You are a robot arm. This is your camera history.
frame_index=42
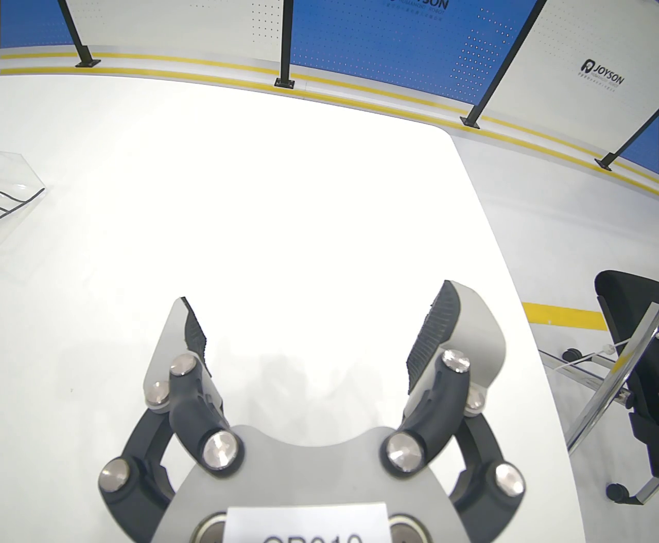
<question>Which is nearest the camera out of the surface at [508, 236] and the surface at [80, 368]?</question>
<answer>The surface at [80, 368]</answer>
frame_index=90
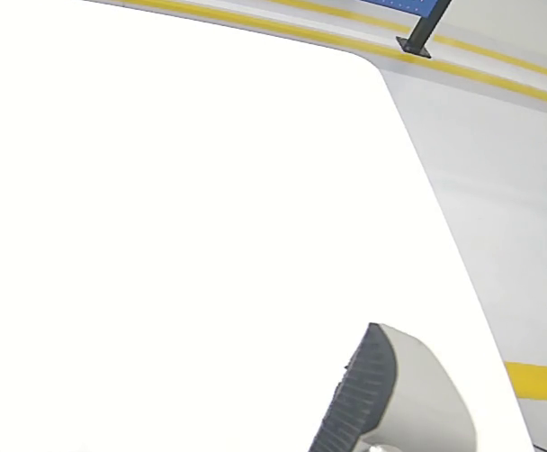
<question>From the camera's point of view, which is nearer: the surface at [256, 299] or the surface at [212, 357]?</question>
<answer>The surface at [212, 357]</answer>
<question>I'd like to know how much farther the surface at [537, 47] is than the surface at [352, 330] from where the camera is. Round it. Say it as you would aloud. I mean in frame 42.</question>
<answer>One hundred nineteen centimetres</answer>
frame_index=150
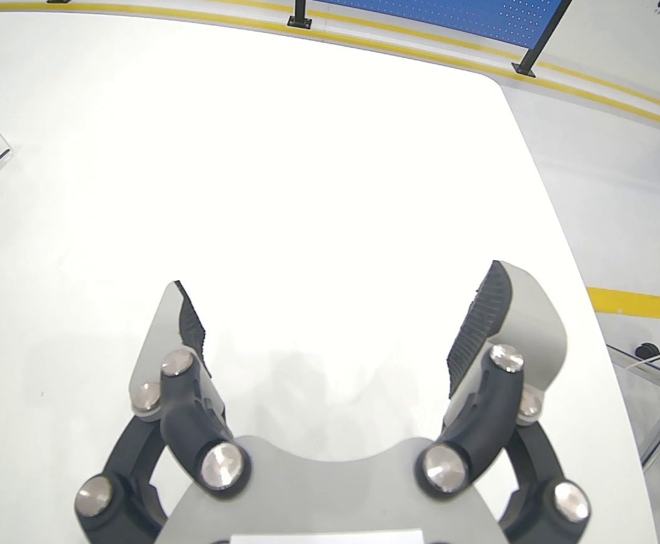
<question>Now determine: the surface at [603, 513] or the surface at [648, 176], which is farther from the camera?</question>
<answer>The surface at [648, 176]</answer>
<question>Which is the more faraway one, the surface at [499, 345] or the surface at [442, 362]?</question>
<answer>The surface at [442, 362]</answer>
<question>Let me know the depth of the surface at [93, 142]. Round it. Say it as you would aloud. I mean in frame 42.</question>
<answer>Twenty-eight centimetres</answer>
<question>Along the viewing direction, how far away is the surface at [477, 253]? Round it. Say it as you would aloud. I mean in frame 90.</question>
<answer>One hundred fifty-six centimetres</answer>
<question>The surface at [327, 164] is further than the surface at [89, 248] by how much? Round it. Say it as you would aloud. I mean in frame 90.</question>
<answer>Thirteen centimetres</answer>
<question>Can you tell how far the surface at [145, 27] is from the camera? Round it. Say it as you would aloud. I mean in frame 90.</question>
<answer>Forty-one centimetres</answer>
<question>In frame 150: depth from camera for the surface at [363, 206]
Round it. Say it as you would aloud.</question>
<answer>Twenty-five centimetres</answer>
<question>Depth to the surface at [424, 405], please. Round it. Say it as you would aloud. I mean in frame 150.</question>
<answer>Eighteen centimetres</answer>
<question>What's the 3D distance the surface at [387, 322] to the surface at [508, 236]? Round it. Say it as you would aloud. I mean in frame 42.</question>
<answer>One hundred fifty-two centimetres</answer>
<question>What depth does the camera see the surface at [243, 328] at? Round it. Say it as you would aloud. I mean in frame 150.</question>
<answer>Nineteen centimetres</answer>
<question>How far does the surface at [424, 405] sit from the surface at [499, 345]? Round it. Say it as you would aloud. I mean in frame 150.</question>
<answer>Thirteen centimetres</answer>
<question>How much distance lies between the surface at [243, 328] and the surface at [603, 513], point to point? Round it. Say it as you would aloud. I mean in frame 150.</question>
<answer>Twenty-four centimetres</answer>
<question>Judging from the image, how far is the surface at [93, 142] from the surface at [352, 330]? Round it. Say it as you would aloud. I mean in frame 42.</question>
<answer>Thirty-six centimetres</answer>
